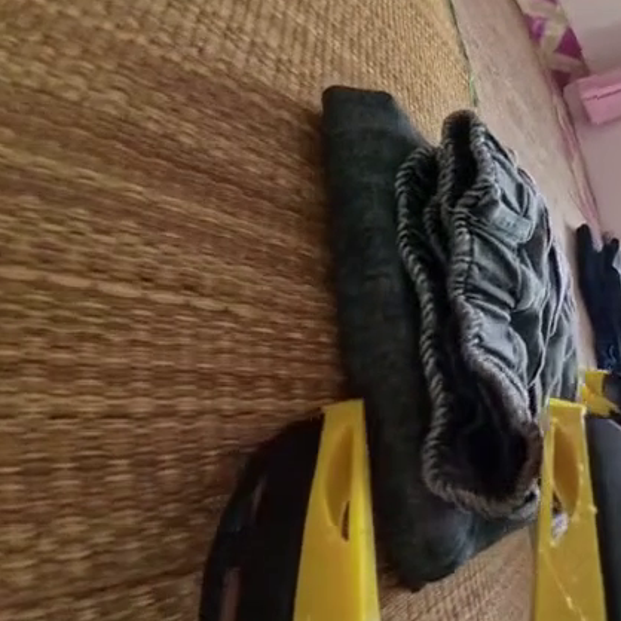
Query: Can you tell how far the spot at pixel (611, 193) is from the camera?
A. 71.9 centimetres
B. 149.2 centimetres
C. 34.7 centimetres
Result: B. 149.2 centimetres
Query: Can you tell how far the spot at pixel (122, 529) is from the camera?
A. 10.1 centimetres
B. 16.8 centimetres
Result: A. 10.1 centimetres
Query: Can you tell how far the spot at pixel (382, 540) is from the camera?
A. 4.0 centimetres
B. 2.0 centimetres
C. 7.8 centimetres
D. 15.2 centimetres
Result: D. 15.2 centimetres
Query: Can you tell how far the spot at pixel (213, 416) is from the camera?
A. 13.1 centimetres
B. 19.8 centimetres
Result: A. 13.1 centimetres
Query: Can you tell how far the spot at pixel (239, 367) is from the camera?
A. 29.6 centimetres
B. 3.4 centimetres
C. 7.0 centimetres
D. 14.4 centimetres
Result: D. 14.4 centimetres
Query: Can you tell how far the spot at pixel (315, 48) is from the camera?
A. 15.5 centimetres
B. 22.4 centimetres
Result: B. 22.4 centimetres
